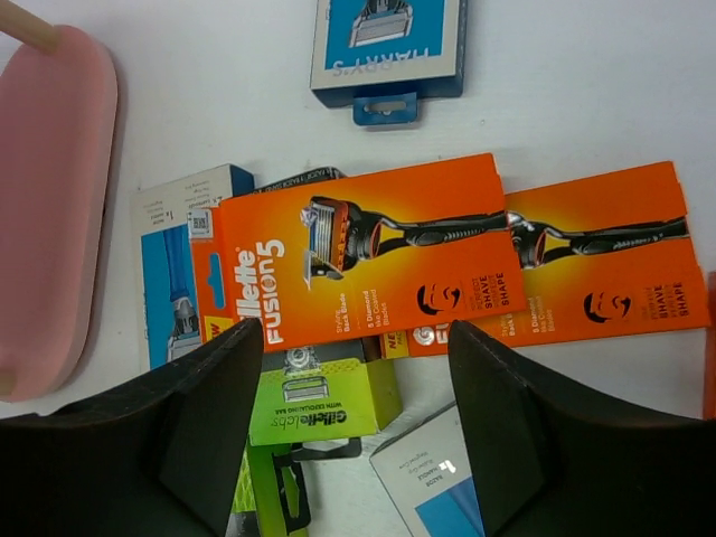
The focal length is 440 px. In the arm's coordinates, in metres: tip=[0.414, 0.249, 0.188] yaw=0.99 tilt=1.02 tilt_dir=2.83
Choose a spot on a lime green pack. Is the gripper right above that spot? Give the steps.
Lime green pack: pixel (319, 408)
Spot straight below the gripper: (430, 317)
Error right in the picture ≈ -0.078 m
Error up in the picture ≈ -0.061 m
Picture right, in the arm's axes = (cos(yaw), sin(yaw)) = (cos(0.99), sin(0.99)) = (0.549, 0.836)
Picture up, in the arm's axes = (-sin(yaw), cos(yaw)) = (-0.836, 0.549)
Move = error right × picture right + error up × picture up = -0.078 × (0.549, 0.836) + (-0.061) × (-0.836, 0.549) = (0.008, -0.099) m
New position = tip + move = (0.414, 0.249) + (0.008, -0.099) = (0.422, 0.150) m
Distance to move = √(0.008² + (-0.099)²) = 0.099 m
Lined up (within 0.02 m)? 0.099 ≥ 0.02, so no
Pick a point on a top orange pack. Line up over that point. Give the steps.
Top orange pack: pixel (358, 252)
Spot straight below the gripper: (430, 317)
Error right in the picture ≈ -0.042 m
Error up in the picture ≈ 0.040 m
Picture right, in the arm's axes = (cos(yaw), sin(yaw)) = (cos(0.99), sin(0.99)) = (0.549, 0.836)
Picture up, in the arm's axes = (-sin(yaw), cos(yaw)) = (-0.836, 0.549)
Move = error right × picture right + error up × picture up = -0.042 × (0.549, 0.836) + 0.040 × (-0.836, 0.549) = (-0.056, -0.013) m
New position = tip + move = (0.414, 0.249) + (-0.056, -0.013) = (0.358, 0.236) m
Distance to move = √((-0.056)² + (-0.013)²) = 0.057 m
Lined up before moving (within 0.02 m)? 0.057 ≥ 0.02, so no
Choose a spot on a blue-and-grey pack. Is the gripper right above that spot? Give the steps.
Blue-and-grey pack: pixel (386, 39)
Spot straight below the gripper: (430, 317)
Error right in the picture ≈ -0.037 m
Error up in the picture ≈ 0.203 m
Picture right, in the arm's axes = (cos(yaw), sin(yaw)) = (cos(0.99), sin(0.99)) = (0.549, 0.836)
Picture up, in the arm's axes = (-sin(yaw), cos(yaw)) = (-0.836, 0.549)
Move = error right × picture right + error up × picture up = -0.037 × (0.549, 0.836) + 0.203 × (-0.836, 0.549) = (-0.190, 0.081) m
New position = tip + move = (0.414, 0.249) + (-0.190, 0.081) = (0.224, 0.330) m
Distance to move = √((-0.190)² + 0.081²) = 0.207 m
Lined up (within 0.02 m)? 0.207 ≥ 0.02, so no
